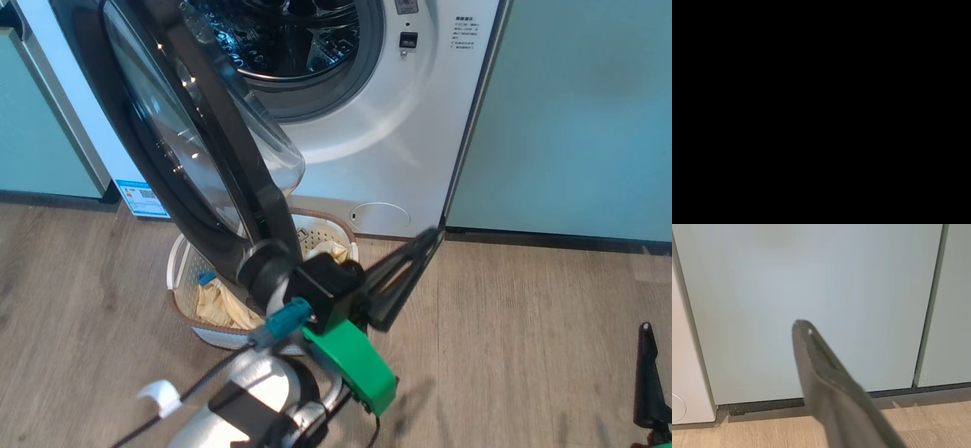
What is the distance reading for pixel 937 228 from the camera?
1.676 ft

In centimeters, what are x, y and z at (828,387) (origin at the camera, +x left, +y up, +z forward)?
(-0.1, -1.4, 8.6)

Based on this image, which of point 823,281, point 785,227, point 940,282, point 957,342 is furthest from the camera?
point 957,342

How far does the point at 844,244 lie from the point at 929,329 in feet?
0.811

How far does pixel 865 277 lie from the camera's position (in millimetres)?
531

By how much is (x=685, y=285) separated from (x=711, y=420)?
1.116 ft

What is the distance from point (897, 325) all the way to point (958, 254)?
15.4 cm

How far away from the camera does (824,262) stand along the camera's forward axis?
493 mm

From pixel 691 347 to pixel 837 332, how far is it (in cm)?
27.2

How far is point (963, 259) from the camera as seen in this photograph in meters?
0.557

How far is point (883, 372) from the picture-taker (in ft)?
2.200

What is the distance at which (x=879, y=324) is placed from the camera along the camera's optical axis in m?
0.595

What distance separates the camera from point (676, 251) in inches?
16.83

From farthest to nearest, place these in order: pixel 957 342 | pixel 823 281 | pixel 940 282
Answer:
1. pixel 957 342
2. pixel 940 282
3. pixel 823 281

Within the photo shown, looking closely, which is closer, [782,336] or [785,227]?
[785,227]

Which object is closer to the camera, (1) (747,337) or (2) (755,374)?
(1) (747,337)

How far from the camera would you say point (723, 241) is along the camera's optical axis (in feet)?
1.407

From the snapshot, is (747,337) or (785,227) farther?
(747,337)

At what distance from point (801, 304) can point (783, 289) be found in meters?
0.045

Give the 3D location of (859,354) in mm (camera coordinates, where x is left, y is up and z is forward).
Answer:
(-68, -33, 627)

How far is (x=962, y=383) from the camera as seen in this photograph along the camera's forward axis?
769mm

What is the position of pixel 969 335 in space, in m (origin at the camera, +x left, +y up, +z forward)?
(-0.266, 0.005, 0.658)

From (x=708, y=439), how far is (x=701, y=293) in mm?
361
